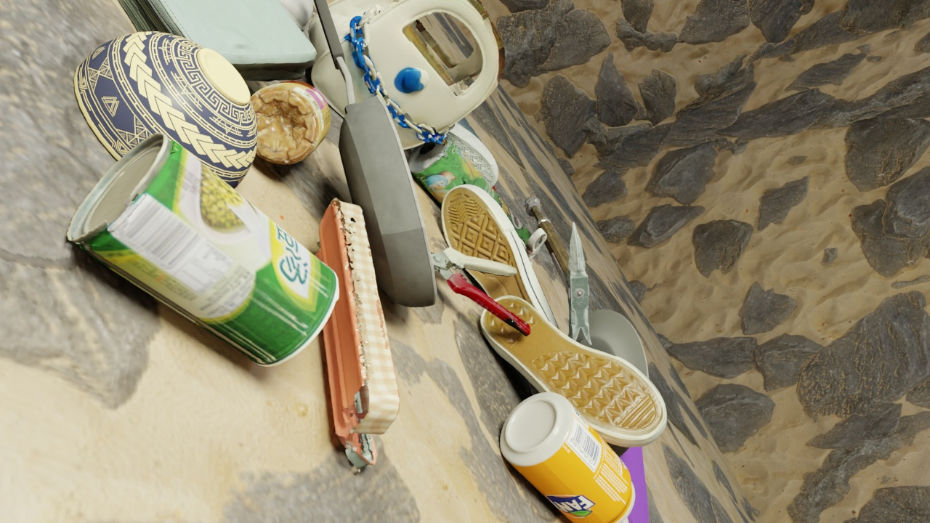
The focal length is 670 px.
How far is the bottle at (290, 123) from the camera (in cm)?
56.8
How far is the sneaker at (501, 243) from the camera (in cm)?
85.2
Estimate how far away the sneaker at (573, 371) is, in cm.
73.9
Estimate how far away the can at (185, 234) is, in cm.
34.5
